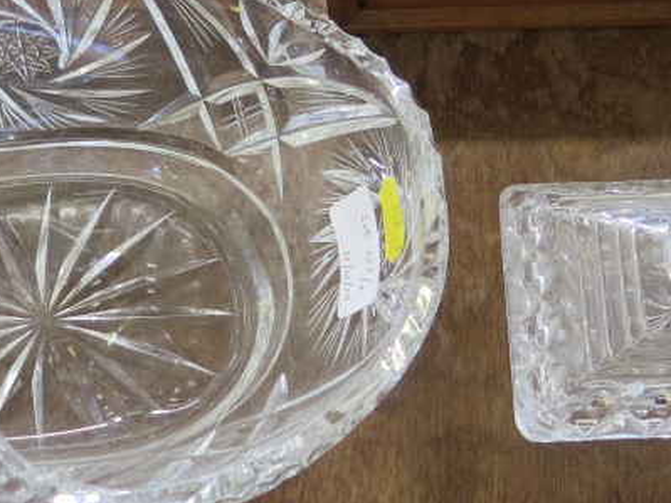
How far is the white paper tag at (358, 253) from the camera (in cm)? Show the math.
Edge pixels: (351, 192), (361, 311)
True span ~ 5.7 cm
Apparent span = sqrt((361 - 351)**2 + (311 - 192)**2) = 119 px
Focal length ~ 1350 px
Distance = focal length * true span / apparent span = 1350 * 5.7 / 119 = 64.7 cm
